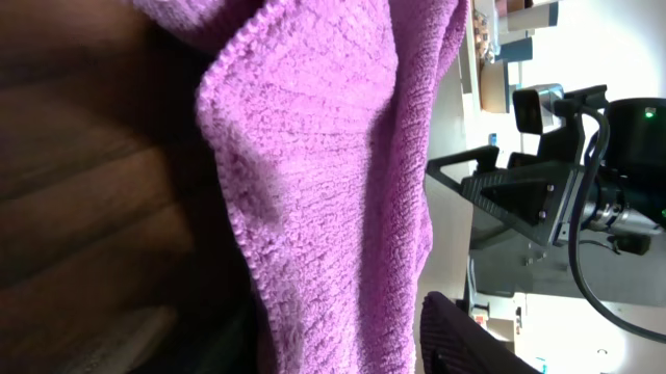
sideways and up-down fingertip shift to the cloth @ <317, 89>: 0.5 centimetres to the left, 5.2 centimetres up
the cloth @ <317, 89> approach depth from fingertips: 4.6 centimetres
